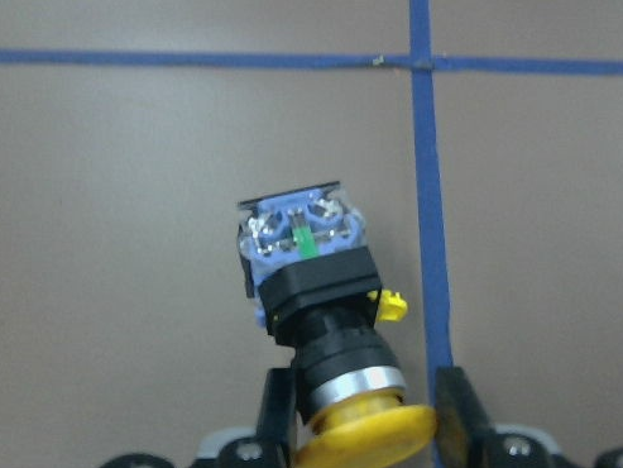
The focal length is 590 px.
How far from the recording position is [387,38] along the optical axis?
266 mm

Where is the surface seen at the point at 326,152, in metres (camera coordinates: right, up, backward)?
(0.006, 0.032, -0.233)

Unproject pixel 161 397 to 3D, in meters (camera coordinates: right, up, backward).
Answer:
(-0.047, -0.051, -0.183)

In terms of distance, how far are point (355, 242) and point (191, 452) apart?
0.253 ft

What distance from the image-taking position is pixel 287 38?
10.50 inches

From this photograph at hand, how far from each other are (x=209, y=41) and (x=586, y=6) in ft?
0.579

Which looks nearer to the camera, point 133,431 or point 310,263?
point 310,263

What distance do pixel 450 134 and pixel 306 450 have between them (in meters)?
0.147

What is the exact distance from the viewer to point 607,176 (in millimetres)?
228

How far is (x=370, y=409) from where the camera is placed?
0.138 metres

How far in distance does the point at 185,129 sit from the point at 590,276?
6.40 inches

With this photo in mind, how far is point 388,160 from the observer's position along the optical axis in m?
0.231

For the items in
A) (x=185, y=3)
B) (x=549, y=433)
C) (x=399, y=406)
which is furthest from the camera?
(x=185, y=3)

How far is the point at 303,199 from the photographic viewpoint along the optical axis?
0.170 metres

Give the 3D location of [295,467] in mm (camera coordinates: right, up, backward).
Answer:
(-4, -56, -139)

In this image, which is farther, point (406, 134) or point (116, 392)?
point (406, 134)

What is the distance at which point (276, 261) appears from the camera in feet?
0.524

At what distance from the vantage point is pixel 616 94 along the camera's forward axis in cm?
25.0

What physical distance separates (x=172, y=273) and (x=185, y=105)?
7.8 cm

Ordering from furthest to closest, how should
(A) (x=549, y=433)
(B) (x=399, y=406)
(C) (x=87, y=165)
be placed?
1. (C) (x=87, y=165)
2. (A) (x=549, y=433)
3. (B) (x=399, y=406)

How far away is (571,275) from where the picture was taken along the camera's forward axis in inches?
8.10

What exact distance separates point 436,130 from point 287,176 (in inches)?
2.51
